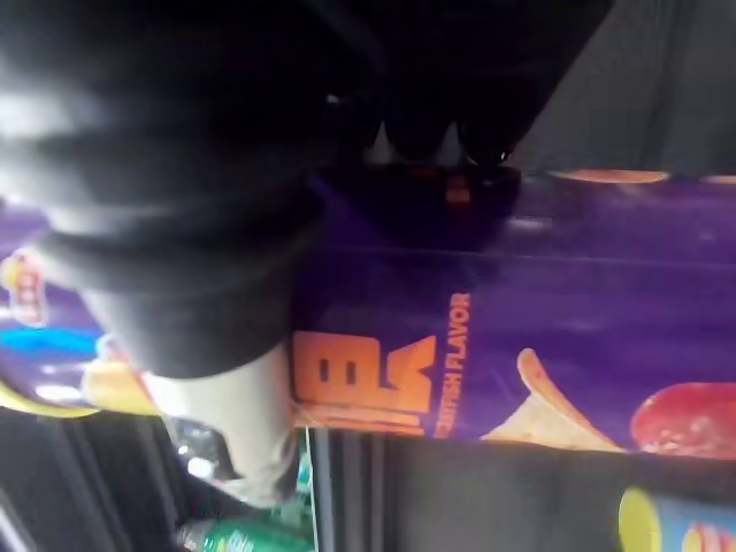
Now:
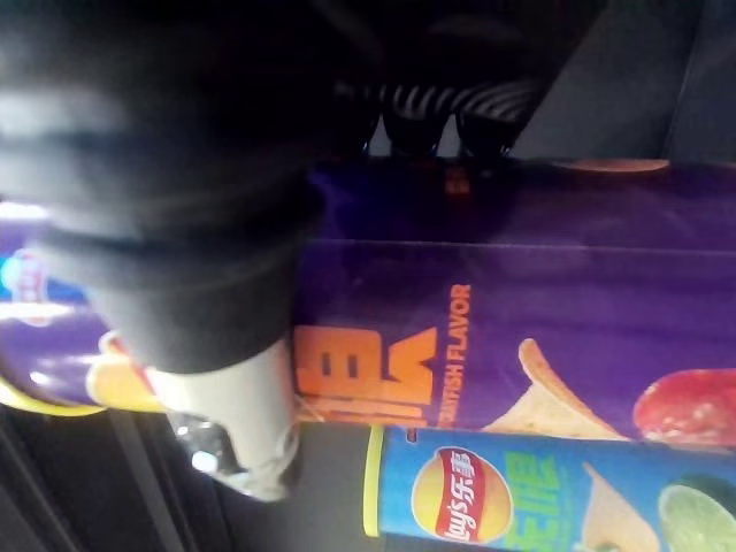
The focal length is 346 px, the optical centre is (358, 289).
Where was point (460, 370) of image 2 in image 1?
moved
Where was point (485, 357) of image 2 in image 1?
moved
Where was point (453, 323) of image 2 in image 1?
moved
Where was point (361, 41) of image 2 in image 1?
on the gripper
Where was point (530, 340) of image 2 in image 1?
moved
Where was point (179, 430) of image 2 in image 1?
on the gripper
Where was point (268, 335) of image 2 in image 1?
on the gripper
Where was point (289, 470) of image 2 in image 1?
on the gripper
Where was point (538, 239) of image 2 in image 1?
moved
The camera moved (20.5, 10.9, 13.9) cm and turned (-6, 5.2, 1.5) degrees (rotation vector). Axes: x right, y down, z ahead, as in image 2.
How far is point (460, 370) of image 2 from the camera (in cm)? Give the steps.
Match in image 1: it moved, so can't triangulate
Estimated depth: about 7.6 cm
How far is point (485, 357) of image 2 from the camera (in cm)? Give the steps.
Match in image 1: it moved, so can't triangulate
Estimated depth: about 7.4 cm
